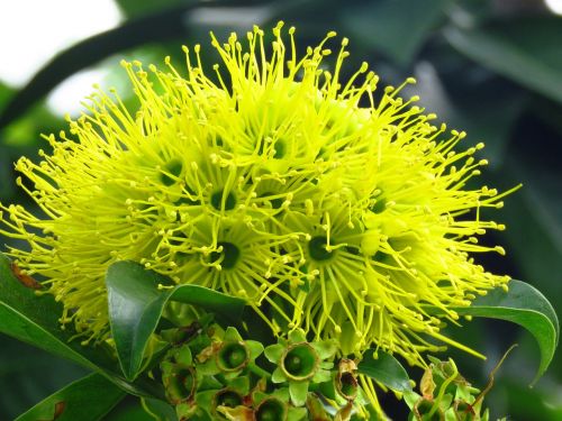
The estimated width of the green leaf seen at column 150, row 307 is 0.9 inches.
In this image, the depth of the flower center seen at column 300, row 362 is roughly 14.5 inches.
